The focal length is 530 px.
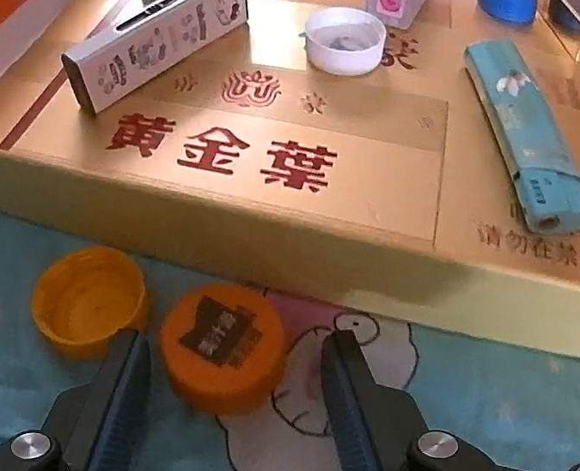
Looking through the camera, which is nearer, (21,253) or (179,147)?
(21,253)

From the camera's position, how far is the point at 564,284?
0.348 ft

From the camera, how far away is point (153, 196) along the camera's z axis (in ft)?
0.39

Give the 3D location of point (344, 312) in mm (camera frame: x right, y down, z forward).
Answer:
(14, 20, 136)

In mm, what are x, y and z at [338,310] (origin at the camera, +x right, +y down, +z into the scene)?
(13, 19, 136)

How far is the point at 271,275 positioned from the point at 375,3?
0.13 m

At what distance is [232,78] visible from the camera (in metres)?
0.19

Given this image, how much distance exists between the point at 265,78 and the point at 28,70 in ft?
0.33

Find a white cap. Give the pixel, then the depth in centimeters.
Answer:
[342, 39], 18.9 centimeters

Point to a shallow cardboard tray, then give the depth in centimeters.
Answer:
(164, 211), 12.4 centimeters

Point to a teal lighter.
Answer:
(521, 125)

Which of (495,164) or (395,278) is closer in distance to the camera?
(395,278)

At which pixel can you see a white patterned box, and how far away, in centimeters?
(155,39), 17.6 centimeters

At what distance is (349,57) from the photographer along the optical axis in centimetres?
18.0

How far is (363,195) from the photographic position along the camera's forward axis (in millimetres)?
159

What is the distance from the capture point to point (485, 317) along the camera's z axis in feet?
0.40

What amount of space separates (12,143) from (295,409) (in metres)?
0.13

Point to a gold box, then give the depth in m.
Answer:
(576,18), 0.192 m

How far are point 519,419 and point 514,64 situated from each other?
0.407 feet

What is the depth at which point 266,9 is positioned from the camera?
21.6 cm

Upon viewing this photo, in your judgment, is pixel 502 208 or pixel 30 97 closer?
pixel 502 208

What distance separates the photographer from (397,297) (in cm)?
12.6
